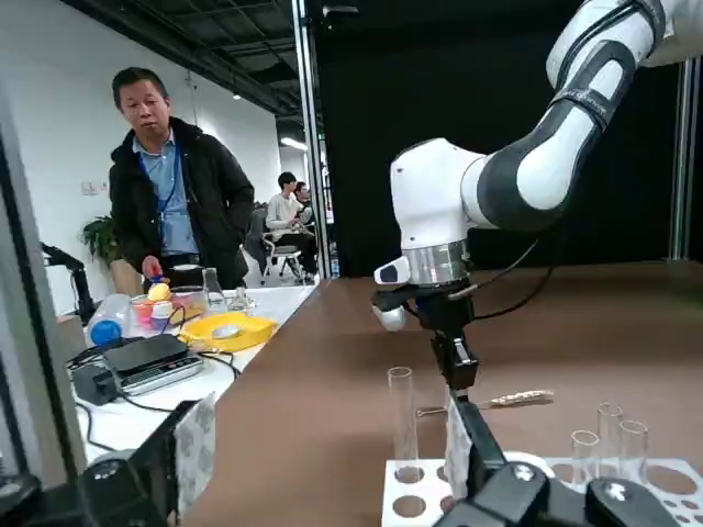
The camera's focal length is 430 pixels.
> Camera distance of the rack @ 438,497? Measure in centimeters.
about 29.9 cm
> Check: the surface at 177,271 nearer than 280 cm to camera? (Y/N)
Y
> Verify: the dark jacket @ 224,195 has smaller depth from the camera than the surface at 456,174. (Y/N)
N
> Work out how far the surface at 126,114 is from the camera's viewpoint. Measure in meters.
about 1.431 m
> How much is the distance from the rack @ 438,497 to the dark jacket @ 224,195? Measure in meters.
about 1.459 m
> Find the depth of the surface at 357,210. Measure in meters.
about 1.484 m
